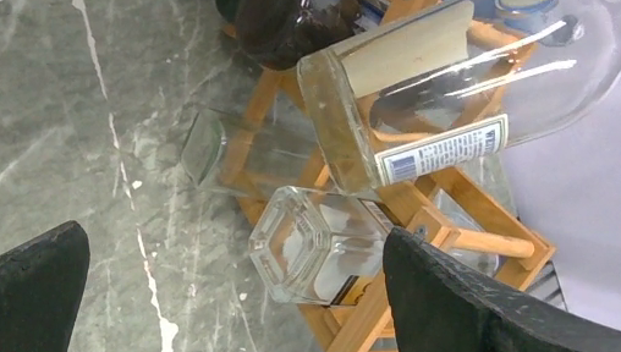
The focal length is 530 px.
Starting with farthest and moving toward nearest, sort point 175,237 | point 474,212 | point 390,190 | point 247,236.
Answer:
1. point 247,236
2. point 175,237
3. point 474,212
4. point 390,190

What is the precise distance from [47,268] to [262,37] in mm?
261

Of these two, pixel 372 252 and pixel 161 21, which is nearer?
pixel 372 252

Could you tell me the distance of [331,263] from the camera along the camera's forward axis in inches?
13.16

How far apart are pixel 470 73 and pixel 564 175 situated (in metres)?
0.656

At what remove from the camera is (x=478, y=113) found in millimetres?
259

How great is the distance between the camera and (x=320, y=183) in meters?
0.381

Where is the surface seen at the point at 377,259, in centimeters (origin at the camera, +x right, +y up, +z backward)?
(4.3, -5.5, -35.5)

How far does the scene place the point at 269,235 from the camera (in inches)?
14.04

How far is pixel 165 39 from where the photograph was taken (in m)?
0.476

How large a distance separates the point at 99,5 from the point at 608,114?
0.687 meters

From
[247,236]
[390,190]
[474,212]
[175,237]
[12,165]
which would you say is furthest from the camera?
[247,236]

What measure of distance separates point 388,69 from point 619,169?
2.156 ft

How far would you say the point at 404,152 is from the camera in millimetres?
258

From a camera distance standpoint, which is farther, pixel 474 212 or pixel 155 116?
pixel 155 116

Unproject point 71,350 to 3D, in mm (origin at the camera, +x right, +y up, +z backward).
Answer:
(-176, -129, -373)

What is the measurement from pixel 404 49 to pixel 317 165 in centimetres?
14.1

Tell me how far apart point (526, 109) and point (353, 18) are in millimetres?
149

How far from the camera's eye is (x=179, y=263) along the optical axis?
445mm

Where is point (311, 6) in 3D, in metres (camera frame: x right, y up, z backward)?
(0.000, 0.108, -0.335)

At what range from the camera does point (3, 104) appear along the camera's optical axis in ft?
1.213

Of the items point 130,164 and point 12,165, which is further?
point 130,164

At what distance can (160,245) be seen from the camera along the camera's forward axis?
43.7 cm
